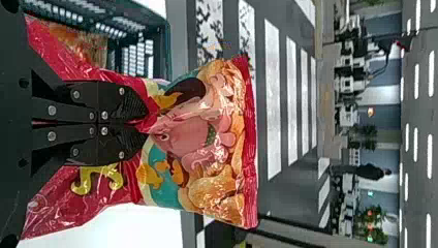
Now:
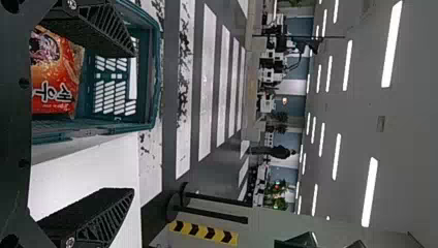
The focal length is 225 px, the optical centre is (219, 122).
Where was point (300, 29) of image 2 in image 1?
[383, 28]
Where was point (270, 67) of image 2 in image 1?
[348, 75]
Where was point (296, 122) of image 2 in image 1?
[390, 136]
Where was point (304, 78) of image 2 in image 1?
[395, 82]
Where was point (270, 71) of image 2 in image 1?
[348, 80]
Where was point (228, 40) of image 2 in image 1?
[294, 52]
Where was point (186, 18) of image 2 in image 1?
[246, 35]
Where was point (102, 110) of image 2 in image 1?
hidden
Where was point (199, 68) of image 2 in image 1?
[263, 83]
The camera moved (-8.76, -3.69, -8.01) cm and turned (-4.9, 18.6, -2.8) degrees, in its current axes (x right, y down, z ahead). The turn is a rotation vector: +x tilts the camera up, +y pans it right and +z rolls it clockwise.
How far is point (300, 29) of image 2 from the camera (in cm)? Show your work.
In image 1: (383, 28)
Lens distortion: small
Without the rotation = (383, 28) rotated by (4.9, -18.6, 2.8) degrees = (297, 27)
Shift in x = 297 - 300 = -3 px, too small to triangulate
Depth by eye ≈ 1378.5 cm
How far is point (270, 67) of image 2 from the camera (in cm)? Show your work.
In image 1: (348, 75)
Lens distortion: small
Without the rotation = (348, 75) rotated by (4.9, -18.6, 2.8) degrees = (267, 65)
Shift in x = 267 - 270 = -3 px, too small to triangulate
Depth by eye ≈ 909.0 cm
